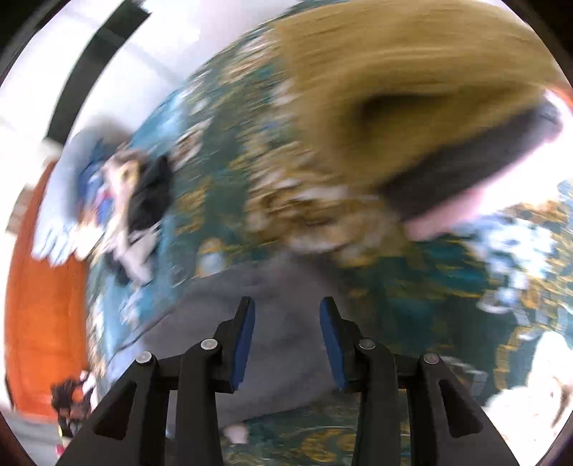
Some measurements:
Input: distance camera pixel (356, 404)
Answer in cm. No need to be exact. Tell me briefly.
Output: It's about 16 cm away.
Input: Tell me how far into the scene pixel (180, 251) sits, measured from the camera. Answer in cm. No need to be exact. Tell me briefly.
Output: 37 cm from the camera.
Input: Give an estimate of the distance between pixel (185, 221) and pixel (273, 328). Answer in cm. No need to be exact. Tell me briefly.
Output: They're about 28 cm apart.
Input: I'm checking: pixel (116, 132) further than 90 cm from the camera? Reply YES or NO.
Output: YES
Input: Give the depth of pixel (187, 72) relative to the camera. Answer in cm. No need to be exact. Tell me briefly.
Output: 102 cm or so.
Input: Tell me how far into the scene pixel (273, 328) sits, measured from the camera. Answer in cm. No need to be exact. Tell me briefly.
Output: 22 cm, roughly.
Input: How far apart, point to point, are pixel (180, 251) and pixel (356, 404)? Answer in cm. No need to be exact. Tell me briefly.
Output: That's roughly 36 cm.
